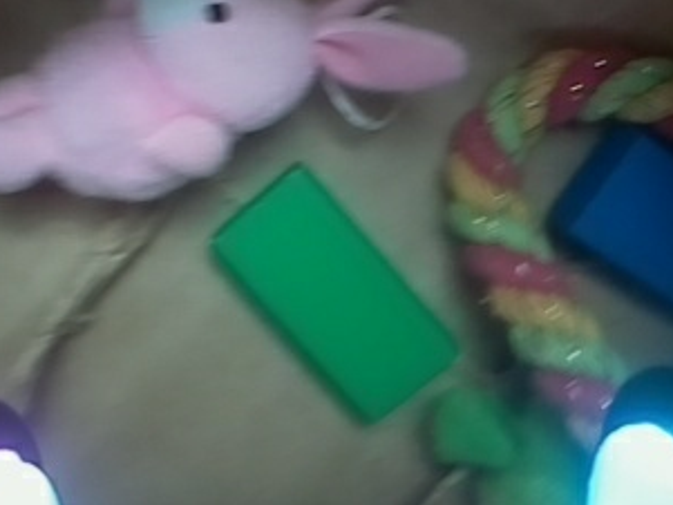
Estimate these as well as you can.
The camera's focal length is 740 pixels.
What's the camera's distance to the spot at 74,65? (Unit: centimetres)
about 15.2 cm
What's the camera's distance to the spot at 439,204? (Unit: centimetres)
about 19.7 cm
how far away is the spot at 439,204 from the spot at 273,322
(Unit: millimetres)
about 54 mm
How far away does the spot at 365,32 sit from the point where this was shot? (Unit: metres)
about 0.153 m
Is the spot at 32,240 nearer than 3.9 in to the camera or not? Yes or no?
no
